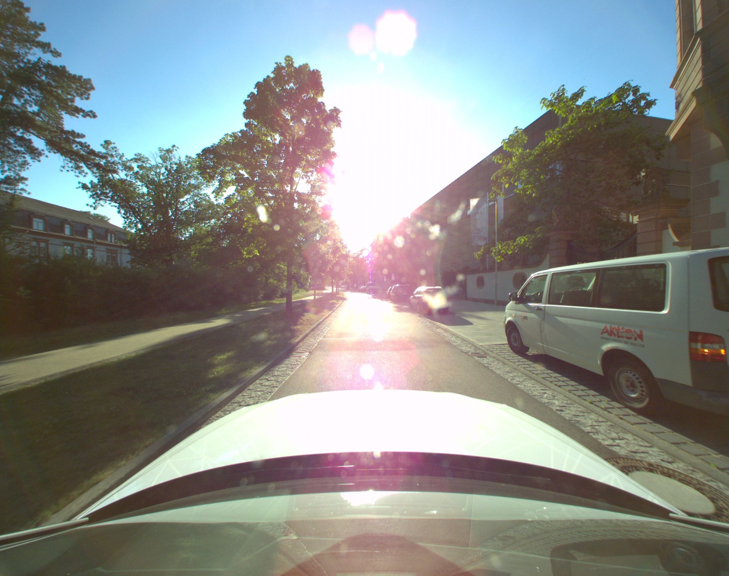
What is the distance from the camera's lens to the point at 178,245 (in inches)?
1603

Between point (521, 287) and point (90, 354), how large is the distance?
29.7 feet

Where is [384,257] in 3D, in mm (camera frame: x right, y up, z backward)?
(2764, 5382, -51010)

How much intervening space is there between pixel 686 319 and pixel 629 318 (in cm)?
59

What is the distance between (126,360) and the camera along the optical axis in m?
5.06

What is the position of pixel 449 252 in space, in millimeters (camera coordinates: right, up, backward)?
(11030, 4624, -37591)

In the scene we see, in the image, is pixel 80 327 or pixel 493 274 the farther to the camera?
pixel 493 274

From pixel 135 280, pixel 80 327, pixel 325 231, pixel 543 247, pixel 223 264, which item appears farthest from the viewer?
pixel 223 264

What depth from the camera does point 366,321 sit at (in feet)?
39.8

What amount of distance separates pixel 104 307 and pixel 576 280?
45.3 feet

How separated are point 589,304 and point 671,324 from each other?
3.57 ft

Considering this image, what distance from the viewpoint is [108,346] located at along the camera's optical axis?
6074mm

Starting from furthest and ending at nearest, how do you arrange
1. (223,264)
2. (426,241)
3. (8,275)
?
(426,241)
(223,264)
(8,275)

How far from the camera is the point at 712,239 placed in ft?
20.5

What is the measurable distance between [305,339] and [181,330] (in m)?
3.77

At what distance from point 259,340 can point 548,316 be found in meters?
6.81

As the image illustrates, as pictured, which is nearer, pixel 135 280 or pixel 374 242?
pixel 135 280

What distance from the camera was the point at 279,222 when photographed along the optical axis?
9.79 meters

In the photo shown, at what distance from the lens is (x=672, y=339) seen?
293 cm

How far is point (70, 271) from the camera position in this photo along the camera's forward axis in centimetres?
783

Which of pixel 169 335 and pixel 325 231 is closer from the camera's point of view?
pixel 169 335

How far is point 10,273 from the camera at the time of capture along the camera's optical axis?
6.36 m

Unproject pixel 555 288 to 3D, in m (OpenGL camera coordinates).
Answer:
(3.41, -0.04, -5.00)
